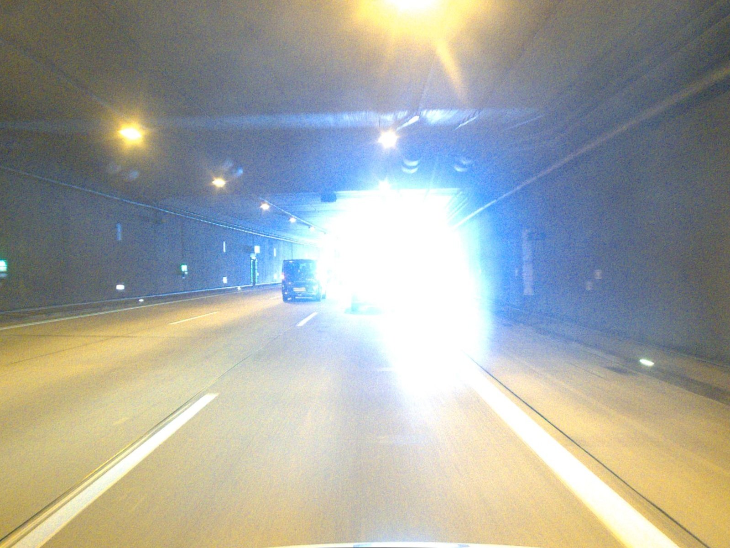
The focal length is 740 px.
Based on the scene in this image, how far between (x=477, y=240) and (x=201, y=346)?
2493 cm

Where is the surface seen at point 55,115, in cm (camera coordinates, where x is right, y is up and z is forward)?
(-720, 352, 1723)

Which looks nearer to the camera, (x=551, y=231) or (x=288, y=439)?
(x=288, y=439)

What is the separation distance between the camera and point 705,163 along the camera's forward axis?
37.7ft

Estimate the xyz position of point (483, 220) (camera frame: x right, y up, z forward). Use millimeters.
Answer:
(5662, 2432, 35195)

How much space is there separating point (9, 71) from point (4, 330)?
23.0 ft

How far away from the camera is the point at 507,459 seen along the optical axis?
19.7ft

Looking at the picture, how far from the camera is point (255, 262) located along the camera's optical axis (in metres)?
62.3

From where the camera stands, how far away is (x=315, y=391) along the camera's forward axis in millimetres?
9450

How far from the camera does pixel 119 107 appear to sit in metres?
16.5

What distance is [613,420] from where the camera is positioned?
7.68m

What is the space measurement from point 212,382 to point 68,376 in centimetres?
219

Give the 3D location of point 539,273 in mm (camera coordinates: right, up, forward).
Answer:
(5507, 10, 23244)

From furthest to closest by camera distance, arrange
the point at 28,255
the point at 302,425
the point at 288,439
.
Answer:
the point at 28,255 → the point at 302,425 → the point at 288,439

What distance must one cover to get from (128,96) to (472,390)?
32.7ft

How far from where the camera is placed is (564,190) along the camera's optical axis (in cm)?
1981

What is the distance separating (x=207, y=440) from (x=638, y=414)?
15.1ft

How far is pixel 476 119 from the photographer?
826 inches

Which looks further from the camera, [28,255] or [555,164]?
[28,255]

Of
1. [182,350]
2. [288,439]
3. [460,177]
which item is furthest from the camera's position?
[460,177]

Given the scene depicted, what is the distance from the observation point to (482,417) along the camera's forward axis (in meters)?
7.73

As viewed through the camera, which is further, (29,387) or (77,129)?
(77,129)

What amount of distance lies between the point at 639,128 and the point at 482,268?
22213 millimetres
